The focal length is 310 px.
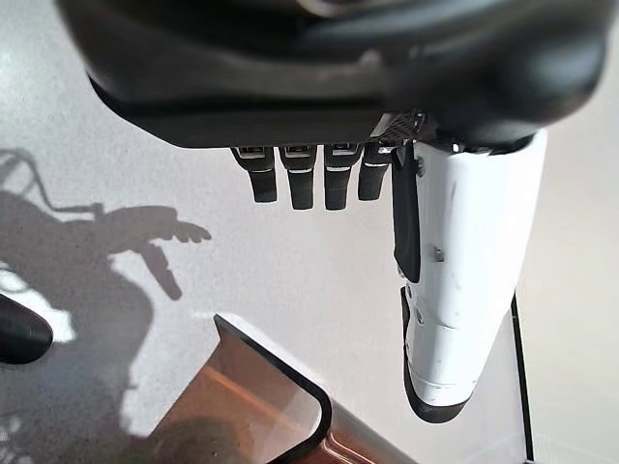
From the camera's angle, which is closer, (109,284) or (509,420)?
(109,284)

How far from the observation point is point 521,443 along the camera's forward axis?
52.95 inches

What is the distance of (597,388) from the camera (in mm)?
1029

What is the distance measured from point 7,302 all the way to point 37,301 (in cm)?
2.9

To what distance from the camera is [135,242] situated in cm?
44.8

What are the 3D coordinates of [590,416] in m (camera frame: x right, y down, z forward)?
(0.933, 0.645, 1.064)

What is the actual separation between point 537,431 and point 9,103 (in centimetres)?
177.5

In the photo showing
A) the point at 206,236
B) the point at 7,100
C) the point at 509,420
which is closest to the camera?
the point at 7,100

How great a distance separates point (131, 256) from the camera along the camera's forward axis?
17.44 inches

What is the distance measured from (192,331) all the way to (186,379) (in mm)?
72

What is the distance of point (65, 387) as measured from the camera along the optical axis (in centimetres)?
38.3

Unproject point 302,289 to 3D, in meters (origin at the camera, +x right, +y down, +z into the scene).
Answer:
(-0.035, 0.126, 0.641)

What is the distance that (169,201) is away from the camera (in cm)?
48.3

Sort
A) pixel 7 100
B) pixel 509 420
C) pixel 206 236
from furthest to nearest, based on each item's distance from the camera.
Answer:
1. pixel 509 420
2. pixel 206 236
3. pixel 7 100

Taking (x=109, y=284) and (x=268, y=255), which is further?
(x=268, y=255)

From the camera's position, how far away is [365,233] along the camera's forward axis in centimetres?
77.9

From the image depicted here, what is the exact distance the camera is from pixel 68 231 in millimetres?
397

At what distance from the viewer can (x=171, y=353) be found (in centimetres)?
47.0

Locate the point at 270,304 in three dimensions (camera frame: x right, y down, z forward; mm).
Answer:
(-92, 143, 590)

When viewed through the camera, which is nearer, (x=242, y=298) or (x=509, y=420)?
(x=242, y=298)

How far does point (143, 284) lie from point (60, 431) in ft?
0.631

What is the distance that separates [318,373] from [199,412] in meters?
0.249

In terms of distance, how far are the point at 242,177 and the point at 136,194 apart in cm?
17.5
